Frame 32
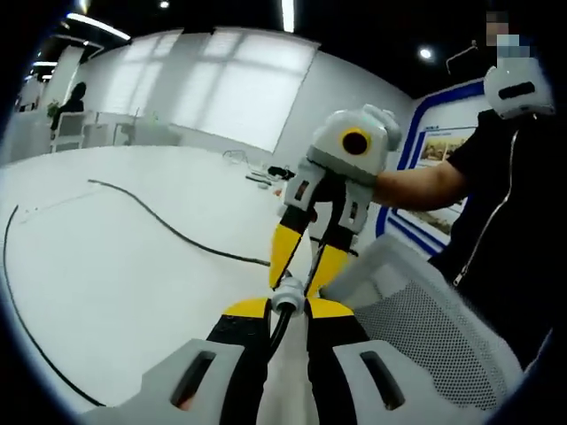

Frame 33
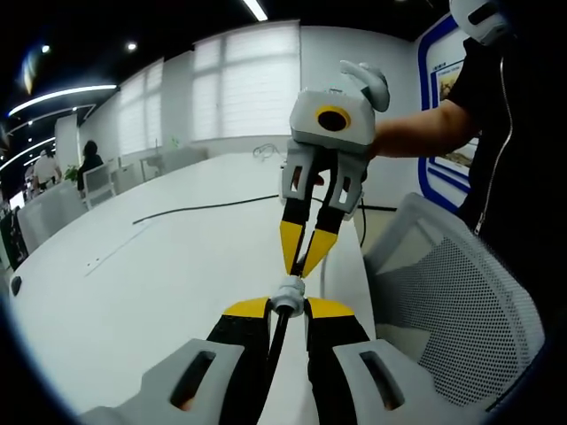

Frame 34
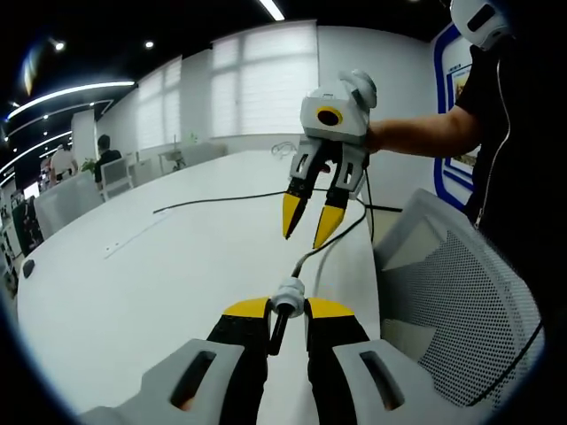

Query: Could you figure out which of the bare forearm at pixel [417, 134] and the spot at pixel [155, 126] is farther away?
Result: the spot at pixel [155, 126]
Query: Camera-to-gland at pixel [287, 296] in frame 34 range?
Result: 0.1 metres
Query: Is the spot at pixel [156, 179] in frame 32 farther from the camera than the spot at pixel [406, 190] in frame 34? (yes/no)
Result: no
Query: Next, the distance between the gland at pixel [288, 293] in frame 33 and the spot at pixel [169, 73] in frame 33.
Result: 3.7 metres
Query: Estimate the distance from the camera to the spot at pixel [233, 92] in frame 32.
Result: 2.1 metres
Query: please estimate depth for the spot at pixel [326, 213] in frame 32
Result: 2.4 metres
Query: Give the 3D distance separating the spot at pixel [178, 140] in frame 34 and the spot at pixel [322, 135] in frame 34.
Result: 3.6 metres
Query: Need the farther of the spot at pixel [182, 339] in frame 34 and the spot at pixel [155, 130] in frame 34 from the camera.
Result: the spot at pixel [155, 130] in frame 34
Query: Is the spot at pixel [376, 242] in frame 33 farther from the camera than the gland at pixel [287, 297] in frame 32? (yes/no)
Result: yes
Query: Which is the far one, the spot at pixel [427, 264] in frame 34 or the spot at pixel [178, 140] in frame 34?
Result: the spot at pixel [178, 140] in frame 34
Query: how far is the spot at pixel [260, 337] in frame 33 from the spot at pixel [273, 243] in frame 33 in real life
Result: 0.3 metres
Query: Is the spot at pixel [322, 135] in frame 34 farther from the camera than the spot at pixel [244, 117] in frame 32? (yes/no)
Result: no
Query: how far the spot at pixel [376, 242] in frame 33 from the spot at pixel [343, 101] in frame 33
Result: 0.3 metres
